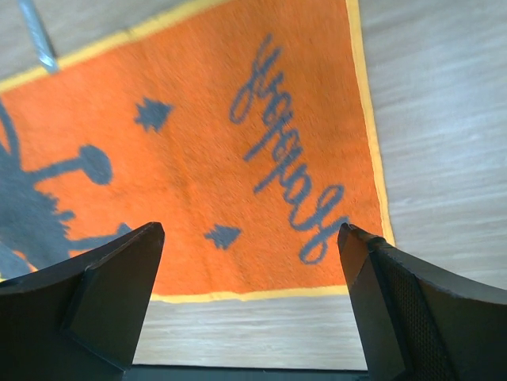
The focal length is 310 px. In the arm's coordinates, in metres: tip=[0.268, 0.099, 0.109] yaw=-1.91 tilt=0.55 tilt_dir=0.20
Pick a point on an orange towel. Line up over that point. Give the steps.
Orange towel: at (219, 125)
Going straight down, the gripper lands at: (290, 164)
Offset right in the picture: about -0.057 m
Offset up in the picture: about 0.027 m
Picture right, in the arm's axes = (cos(yaw), sin(yaw)) = (cos(-1.91), sin(-1.91)) = (-0.333, -0.943)
Picture up, in the arm's axes = (-sin(yaw), cos(yaw)) = (0.943, -0.333)
Move = offset right * picture right + offset up * picture up = -0.057 * (-0.333, -0.943) + 0.027 * (0.943, -0.333) = (0.044, 0.045) m
Target = tip + move = (0.268, 0.099) + (0.044, 0.045) = (0.312, 0.144) m
Distance to move = sqrt(0.044^2 + 0.045^2) = 0.063 m
Lined up before moving (within 0.02 m)? 0.063 >= 0.02, so no
